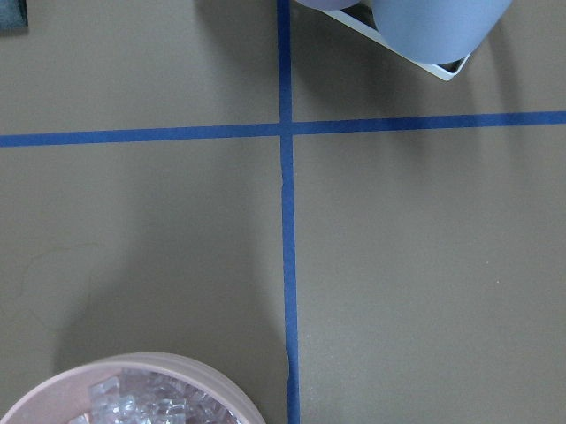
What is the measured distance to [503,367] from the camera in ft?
1.062

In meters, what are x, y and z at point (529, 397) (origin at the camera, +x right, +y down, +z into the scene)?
(0.194, 0.148, 0.323)

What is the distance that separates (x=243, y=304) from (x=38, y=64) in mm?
267

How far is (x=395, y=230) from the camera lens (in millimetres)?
328

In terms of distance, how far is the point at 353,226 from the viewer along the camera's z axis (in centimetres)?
33.0

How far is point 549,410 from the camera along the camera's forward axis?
322mm

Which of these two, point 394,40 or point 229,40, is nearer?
point 394,40

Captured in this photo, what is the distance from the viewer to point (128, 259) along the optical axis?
1.125 feet

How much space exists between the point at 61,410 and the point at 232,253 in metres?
0.169

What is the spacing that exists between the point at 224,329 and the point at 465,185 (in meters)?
0.227

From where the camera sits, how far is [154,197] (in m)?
0.341

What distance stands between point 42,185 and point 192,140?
0.441ft

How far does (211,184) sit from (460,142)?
202mm

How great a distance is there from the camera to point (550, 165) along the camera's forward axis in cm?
31.9

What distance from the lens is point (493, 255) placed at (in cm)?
32.3

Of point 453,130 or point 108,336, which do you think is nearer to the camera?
point 453,130

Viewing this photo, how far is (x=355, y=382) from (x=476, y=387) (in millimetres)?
95

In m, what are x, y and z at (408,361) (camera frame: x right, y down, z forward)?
(0.100, 0.122, 0.329)

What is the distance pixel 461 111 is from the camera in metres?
0.323

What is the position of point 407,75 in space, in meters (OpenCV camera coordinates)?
(0.098, -0.108, 0.325)
